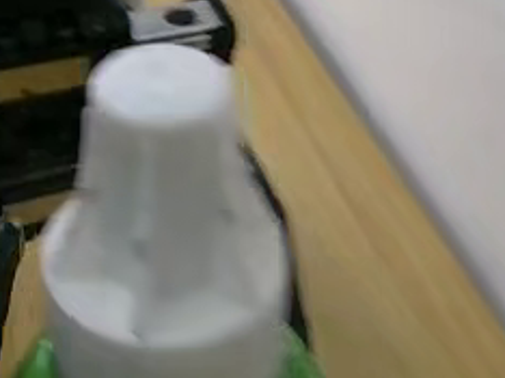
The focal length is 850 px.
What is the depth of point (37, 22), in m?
0.152
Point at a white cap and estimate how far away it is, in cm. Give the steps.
Pixel: (165, 255)
Edge pixels: (41, 264), (281, 234)
Apparent size = √((281 - 41)² + (264 - 234)²) = 242 px
Actual size ≈ 2.8 cm
Depth = focal length · actual size / apparent size = 850 · 2.8 / 242 = 9.8 cm
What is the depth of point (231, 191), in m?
0.092
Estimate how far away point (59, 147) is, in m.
0.173
